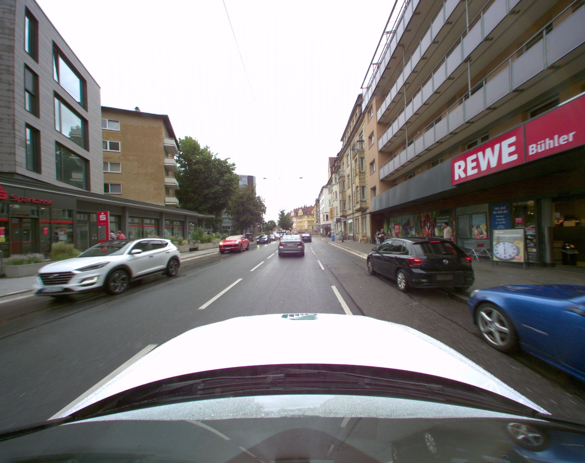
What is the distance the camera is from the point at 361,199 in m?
25.0

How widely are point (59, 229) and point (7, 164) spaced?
13.9 ft

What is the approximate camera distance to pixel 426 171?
11.3 m

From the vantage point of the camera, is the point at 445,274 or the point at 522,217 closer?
the point at 445,274

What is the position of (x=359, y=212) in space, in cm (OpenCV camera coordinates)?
(808, -224, 2817)

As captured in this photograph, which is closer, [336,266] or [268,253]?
[336,266]

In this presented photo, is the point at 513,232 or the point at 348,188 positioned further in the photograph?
the point at 348,188

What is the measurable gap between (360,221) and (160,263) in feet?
77.1

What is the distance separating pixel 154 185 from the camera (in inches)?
1172

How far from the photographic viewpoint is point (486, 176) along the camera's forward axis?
25.0 ft

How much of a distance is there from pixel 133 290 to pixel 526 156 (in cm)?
1217

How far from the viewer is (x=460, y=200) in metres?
11.5

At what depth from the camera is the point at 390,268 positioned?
663 centimetres

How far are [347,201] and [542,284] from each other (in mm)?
33056

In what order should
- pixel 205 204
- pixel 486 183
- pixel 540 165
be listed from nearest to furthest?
1. pixel 540 165
2. pixel 486 183
3. pixel 205 204

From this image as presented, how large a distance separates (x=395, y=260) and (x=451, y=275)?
1322 mm

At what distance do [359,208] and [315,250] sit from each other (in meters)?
9.65

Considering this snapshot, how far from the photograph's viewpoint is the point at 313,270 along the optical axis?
28.6 ft

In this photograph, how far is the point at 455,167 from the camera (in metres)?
8.95

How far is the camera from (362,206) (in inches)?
980

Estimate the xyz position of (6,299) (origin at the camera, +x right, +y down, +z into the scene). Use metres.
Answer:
(-8.35, 1.96, 6.31)

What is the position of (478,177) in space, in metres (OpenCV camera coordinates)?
(6.63, -1.89, 7.98)

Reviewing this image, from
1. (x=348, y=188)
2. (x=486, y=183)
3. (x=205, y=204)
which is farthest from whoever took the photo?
(x=205, y=204)
